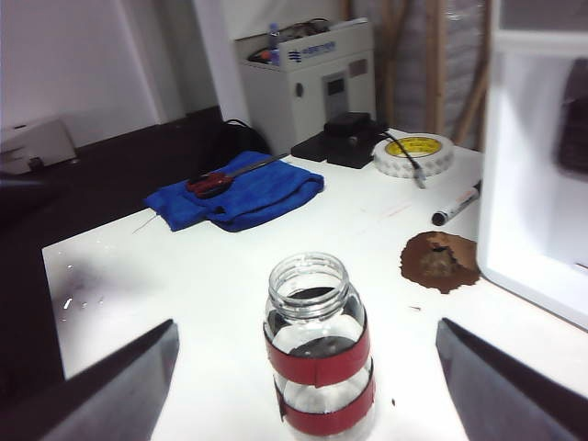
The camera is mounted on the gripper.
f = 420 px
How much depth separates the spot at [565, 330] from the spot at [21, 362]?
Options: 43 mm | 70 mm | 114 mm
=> 70 mm
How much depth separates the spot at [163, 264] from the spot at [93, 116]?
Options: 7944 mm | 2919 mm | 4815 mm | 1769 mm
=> 2919 mm
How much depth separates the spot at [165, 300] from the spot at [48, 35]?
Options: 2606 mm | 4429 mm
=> 2606 mm
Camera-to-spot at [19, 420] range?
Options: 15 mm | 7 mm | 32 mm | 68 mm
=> 68 mm
